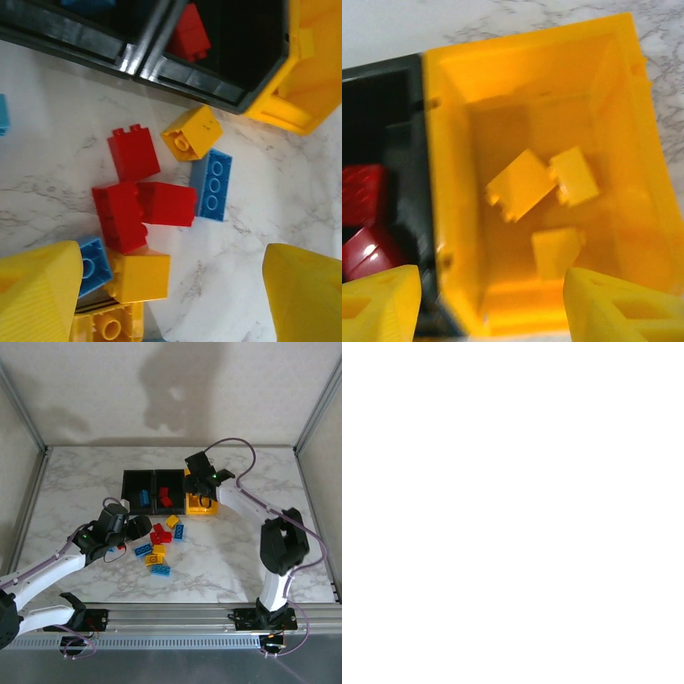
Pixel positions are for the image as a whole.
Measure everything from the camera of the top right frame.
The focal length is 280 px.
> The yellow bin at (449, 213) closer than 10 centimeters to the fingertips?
Yes.
